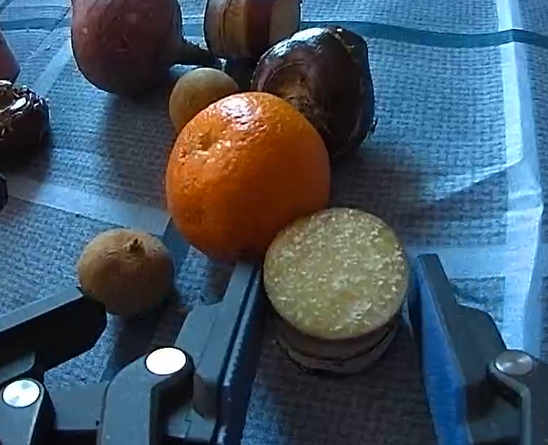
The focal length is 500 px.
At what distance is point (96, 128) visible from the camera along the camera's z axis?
19.2cm

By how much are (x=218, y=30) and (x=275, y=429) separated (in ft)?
0.466

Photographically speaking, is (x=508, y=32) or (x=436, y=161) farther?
(x=508, y=32)

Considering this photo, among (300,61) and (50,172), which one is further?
(50,172)

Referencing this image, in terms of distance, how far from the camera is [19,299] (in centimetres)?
15.2

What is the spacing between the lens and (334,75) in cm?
14.3

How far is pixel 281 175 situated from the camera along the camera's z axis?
120 millimetres

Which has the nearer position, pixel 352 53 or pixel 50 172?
pixel 352 53

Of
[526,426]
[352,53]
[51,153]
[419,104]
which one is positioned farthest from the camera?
[51,153]

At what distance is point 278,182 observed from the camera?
4.70 inches

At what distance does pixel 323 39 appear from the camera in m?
0.146

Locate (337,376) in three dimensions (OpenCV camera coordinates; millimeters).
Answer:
(16, 40, 123)

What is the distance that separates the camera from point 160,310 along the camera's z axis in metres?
0.143

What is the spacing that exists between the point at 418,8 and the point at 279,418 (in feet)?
0.576

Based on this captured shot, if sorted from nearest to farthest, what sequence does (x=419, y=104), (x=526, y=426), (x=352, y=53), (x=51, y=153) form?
(x=526, y=426) < (x=352, y=53) < (x=419, y=104) < (x=51, y=153)

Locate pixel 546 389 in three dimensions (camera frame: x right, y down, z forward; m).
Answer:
(0.044, 0.030, 0.070)

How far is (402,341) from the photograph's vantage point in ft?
0.405

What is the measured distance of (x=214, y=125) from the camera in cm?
12.6

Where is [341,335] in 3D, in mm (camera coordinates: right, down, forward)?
(14, 24, 101)

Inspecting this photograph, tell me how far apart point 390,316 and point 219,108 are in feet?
0.226

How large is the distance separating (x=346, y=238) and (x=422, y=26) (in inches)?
4.89

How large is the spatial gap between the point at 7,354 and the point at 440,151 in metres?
0.137

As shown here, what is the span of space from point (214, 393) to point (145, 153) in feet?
0.392
